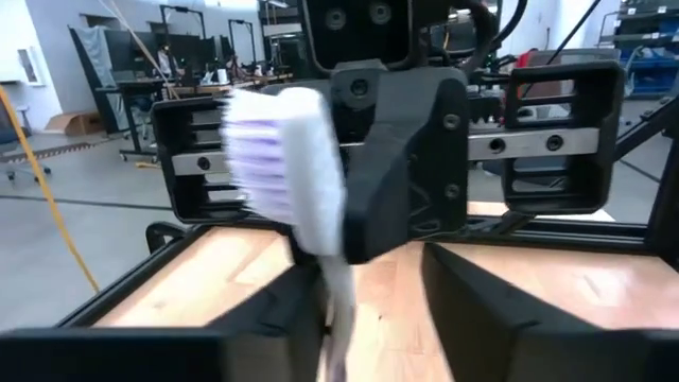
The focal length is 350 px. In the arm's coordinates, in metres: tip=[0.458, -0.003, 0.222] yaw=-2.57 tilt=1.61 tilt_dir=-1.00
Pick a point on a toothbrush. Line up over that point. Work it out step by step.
Toothbrush: at (265, 148)
Where the gripper would land: (374, 254)
Offset right in the image ≈ -0.024 m
Offset up in the image ≈ -0.028 m (measured in the arm's xy plane; from this camera angle, the point appears above the landing spot)
Image right, in the arm's axes = (cos(yaw), sin(yaw)) = (cos(-2.57), sin(-2.57)) = (-0.841, -0.541)
Image up, in the arm's axes = (-sin(yaw), cos(yaw)) = (0.541, -0.841)
Move = offset right × image right + offset up × image up = -0.024 × (-0.841, -0.541) + (-0.028) × (0.541, -0.841) = (0.005, 0.037) m
Target = tip + move = (0.458, -0.003) + (0.005, 0.037) = (0.463, 0.034) m
Length of the move = √(0.005² + 0.037²) = 0.037 m
Lined up already (within 0.02 m)? 0.037 ≥ 0.02, so no
